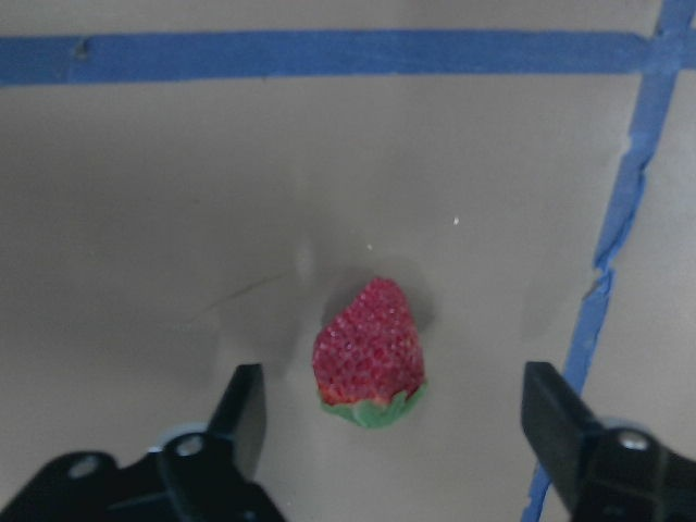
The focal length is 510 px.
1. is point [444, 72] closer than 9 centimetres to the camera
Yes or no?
No
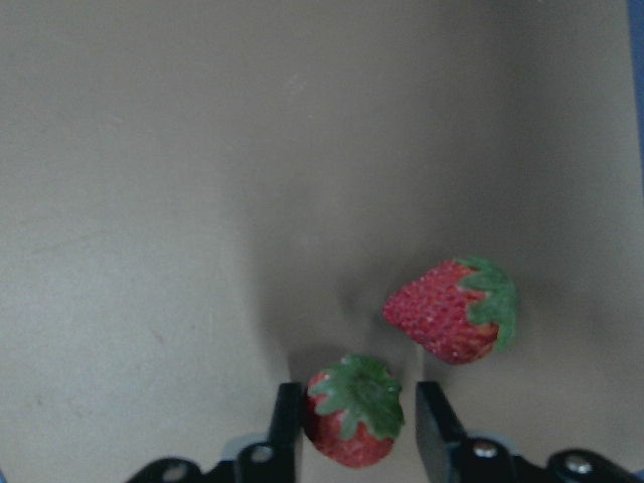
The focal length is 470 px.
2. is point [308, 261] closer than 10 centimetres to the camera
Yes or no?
No
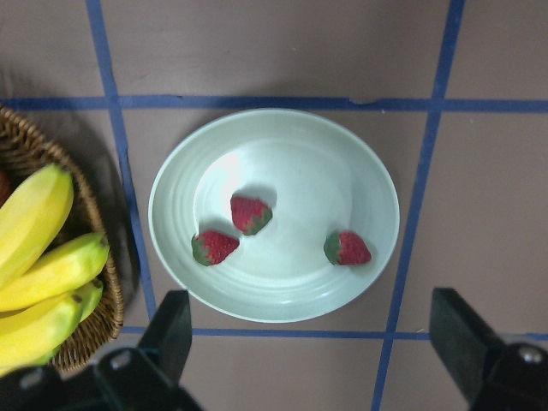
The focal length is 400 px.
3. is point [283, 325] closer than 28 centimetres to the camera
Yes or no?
No
